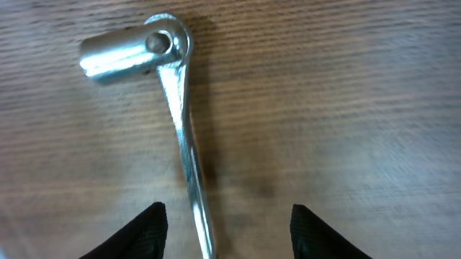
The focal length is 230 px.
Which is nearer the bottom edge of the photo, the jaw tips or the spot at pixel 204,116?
The jaw tips.

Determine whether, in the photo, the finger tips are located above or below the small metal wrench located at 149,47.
Below.

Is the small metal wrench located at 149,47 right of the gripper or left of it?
Left.

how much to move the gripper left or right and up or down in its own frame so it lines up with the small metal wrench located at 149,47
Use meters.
0.025 meters left, 0.064 meters up.

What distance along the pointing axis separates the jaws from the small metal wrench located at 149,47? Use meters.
0.006 meters.

